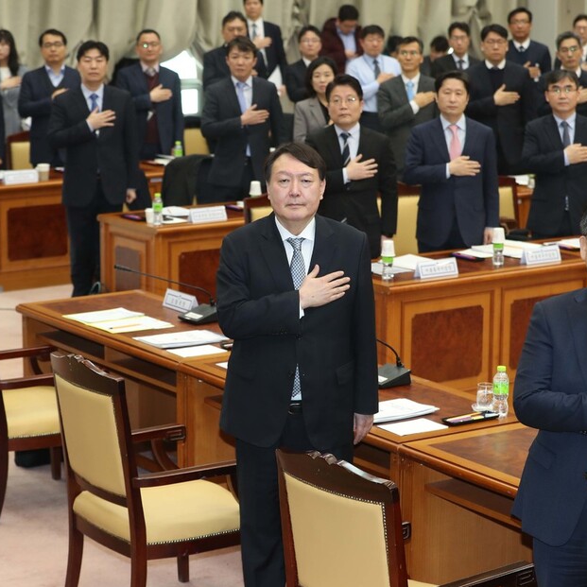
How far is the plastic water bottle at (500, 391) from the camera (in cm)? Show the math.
Edges: (501, 365), (500, 417)
Physical size: about 15.9 cm
Size in pixels = sqrt((501 - 500)^2 + (417 - 365)^2) = 52 px
Focal length: about 1300 px
Distance = focal length * physical size / size in pixels = 1300 * 15.9 / 52 = 397.5 cm
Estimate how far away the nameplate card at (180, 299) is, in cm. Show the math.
Edges: (164, 295), (197, 305)
Physical size: about 14.4 cm
Size in pixels = sqrt((197 - 164)^2 + (305 - 295)^2) = 34 px
Distance = focal length * physical size / size in pixels = 1300 * 14.4 / 34 = 550.6 cm
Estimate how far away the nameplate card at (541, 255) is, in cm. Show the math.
Edges: (520, 258), (561, 254)
Physical size: about 19.4 cm
Size in pixels = sqrt((561 - 520)^2 + (258 - 254)^2) = 41 px
Distance = focal length * physical size / size in pixels = 1300 * 19.4 / 41 = 615.1 cm
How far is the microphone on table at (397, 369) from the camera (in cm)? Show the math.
Edges: (380, 339), (382, 389)
Physical size: about 16.5 cm
Size in pixels = sqrt((382 - 380)^2 + (389 - 339)^2) = 50 px
Distance = focal length * physical size / size in pixels = 1300 * 16.5 / 50 = 429.0 cm
